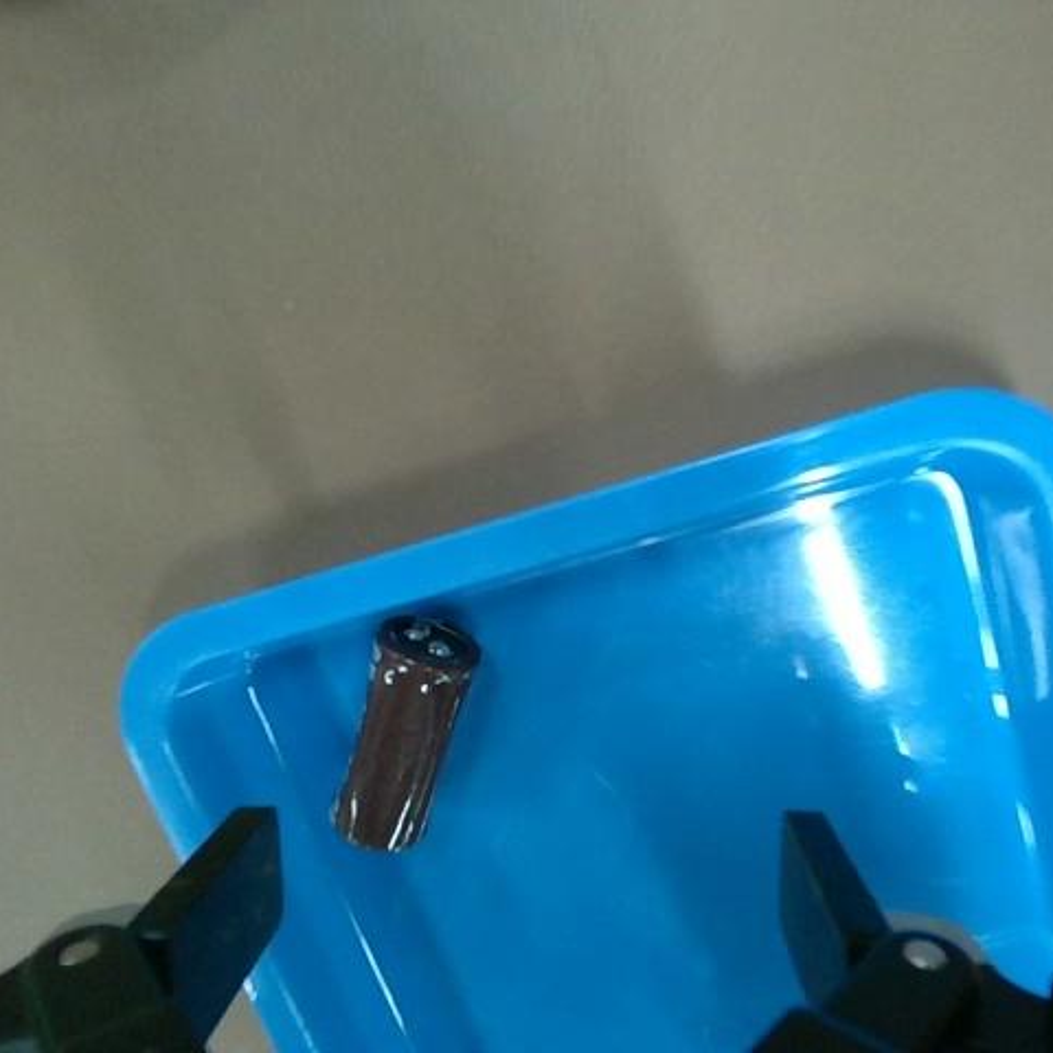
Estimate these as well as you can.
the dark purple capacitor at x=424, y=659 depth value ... 22.2 centimetres
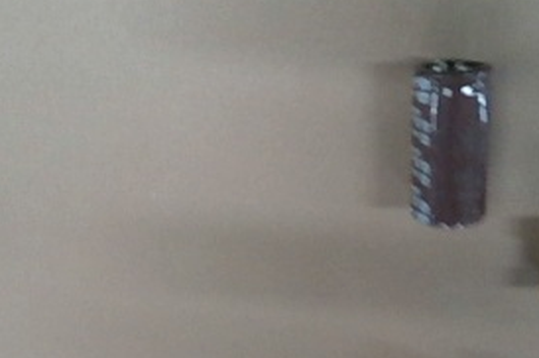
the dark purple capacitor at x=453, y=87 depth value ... 28.6 centimetres
